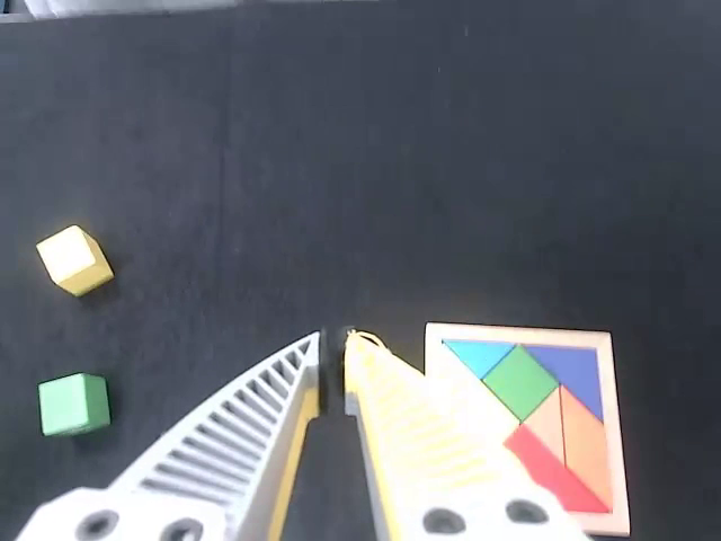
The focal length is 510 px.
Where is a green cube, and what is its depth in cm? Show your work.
Location: (73, 404)
Opposite edges: (71, 375), (77, 434)
Apparent size = √((77 − 71)² + (434 − 375)²) = 59 px
Real size ≈ 3.8 cm
Distance = focal length × real size ÷ apparent size = 510 × 3.8 ÷ 59 = 32.8 cm
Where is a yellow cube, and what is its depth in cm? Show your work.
Location: (74, 259)
Opposite edges: (59, 232), (90, 290)
Apparent size = √((90 − 59)² + (290 − 232)²) = 66 px
Real size ≈ 4.6 cm
Distance = focal length × real size ÷ apparent size = 510 × 4.6 ÷ 66 = 35.5 cm
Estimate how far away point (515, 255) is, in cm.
37.1
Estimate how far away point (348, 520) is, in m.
0.318
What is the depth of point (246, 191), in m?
0.402
